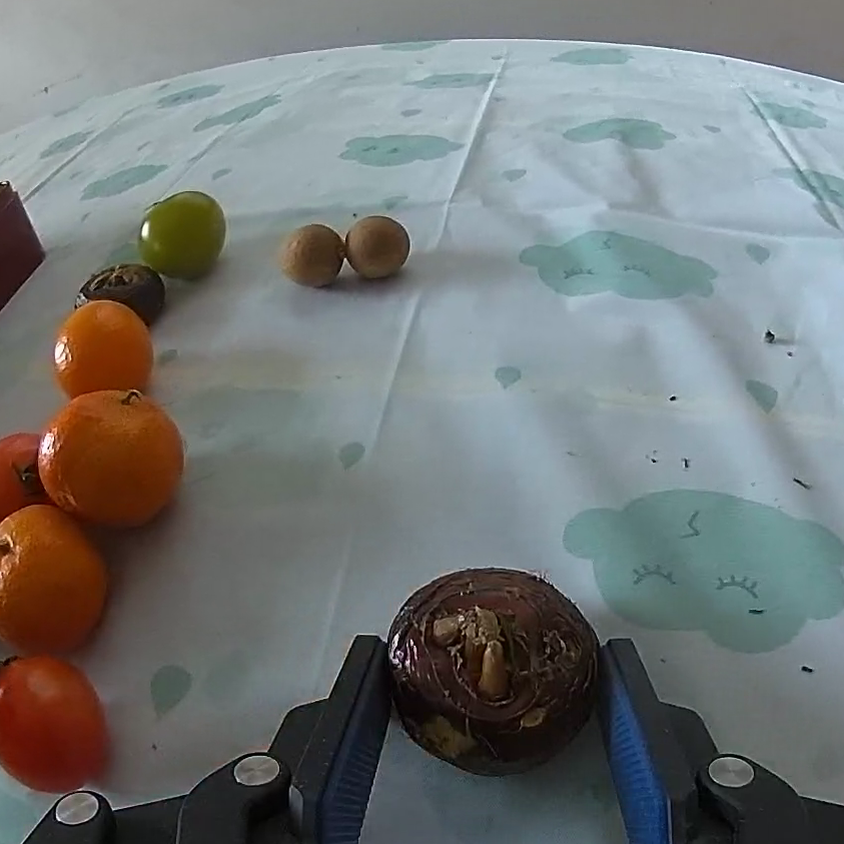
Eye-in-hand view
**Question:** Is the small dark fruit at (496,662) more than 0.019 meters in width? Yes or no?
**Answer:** yes

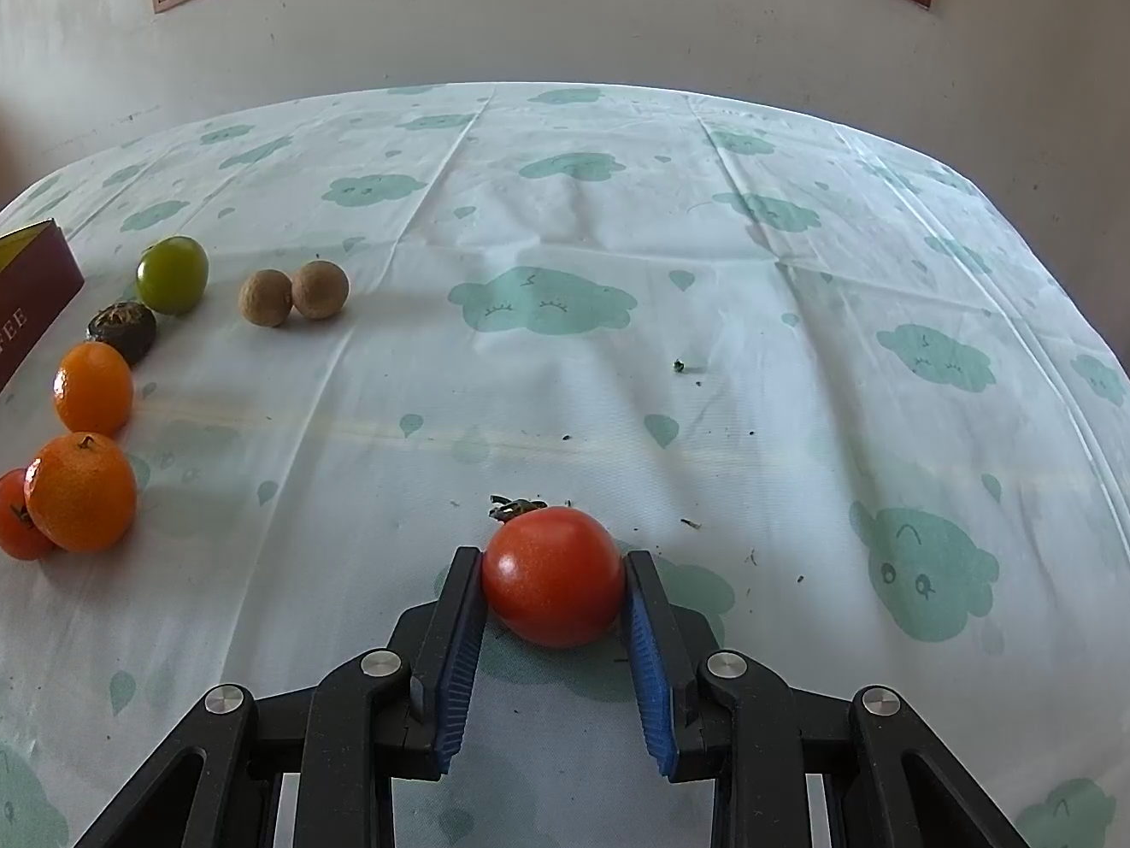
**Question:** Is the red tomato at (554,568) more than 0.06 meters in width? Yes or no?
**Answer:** no

